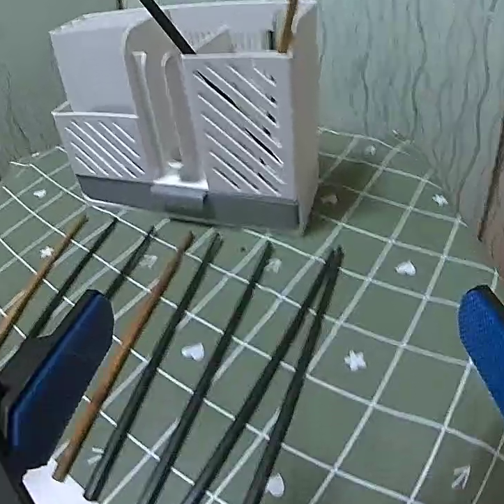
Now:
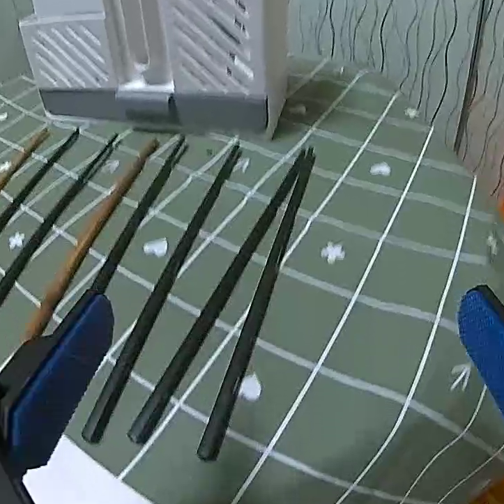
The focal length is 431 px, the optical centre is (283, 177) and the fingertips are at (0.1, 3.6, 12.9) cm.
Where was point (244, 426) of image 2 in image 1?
out of view
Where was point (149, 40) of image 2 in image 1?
[181, 141]
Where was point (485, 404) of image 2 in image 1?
[482, 498]
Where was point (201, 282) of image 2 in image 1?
[235, 389]
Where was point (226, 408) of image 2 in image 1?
[254, 501]
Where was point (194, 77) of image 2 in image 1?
[226, 179]
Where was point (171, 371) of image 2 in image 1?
[208, 470]
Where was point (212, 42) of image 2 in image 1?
[242, 149]
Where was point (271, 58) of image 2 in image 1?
[301, 160]
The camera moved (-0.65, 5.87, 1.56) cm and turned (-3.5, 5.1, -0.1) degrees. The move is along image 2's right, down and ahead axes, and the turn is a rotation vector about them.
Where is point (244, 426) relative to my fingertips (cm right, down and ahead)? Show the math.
In image 1: out of view, so can't triangulate
Estimated depth ≈ 17.1 cm
Right of the camera ≈ -1.8 cm
Down from the camera ≈ 11.3 cm
From the fingertips = (right, down, depth) − fingertips = (-1.8, 11.3, 17.1) − (0.1, 3.6, 12.9) = (-1.9, 7.7, 4.2) cm
Between the fingers? no
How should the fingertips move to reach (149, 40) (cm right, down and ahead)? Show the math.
In image 1: (181, 141)
Lens distortion: too large to triangulate
Estimated depth ≈ 31.9 cm
Right of the camera ≈ -10.6 cm
Down from the camera ≈ -11.0 cm
From the fingertips = (right, down, depth) − fingertips = (-10.6, -11.0, 31.9) − (0.1, 3.6, 12.9) = (-10.7, -14.6, 19.0) cm
Between the fingers? no
